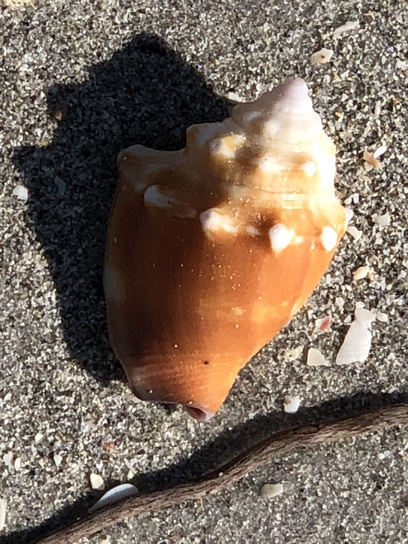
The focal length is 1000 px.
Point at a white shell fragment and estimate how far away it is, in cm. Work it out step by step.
Position in the image: (115, 495)
Edge pixels: (88, 510), (135, 485)
Span in pixels = √((135 - 88)² + (510 - 485)²) = 53 px
True span ≈ 1.1 cm
Depth = focal length · true span / span in pixels = 1000 · 1.1 / 53 = 20.8 cm
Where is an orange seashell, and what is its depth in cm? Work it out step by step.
Position in the image: (219, 245)
Edge pixels: (140, 397), (303, 81)
Span in pixels = √((303 - 140)² + (397 - 81)²) = 356 px
True span ≈ 6.9 cm
Depth = focal length · true span / span in pixels = 1000 · 6.9 / 356 = 19.4 cm
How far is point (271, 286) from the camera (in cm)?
19.5
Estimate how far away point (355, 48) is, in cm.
21.6
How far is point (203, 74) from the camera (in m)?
0.213
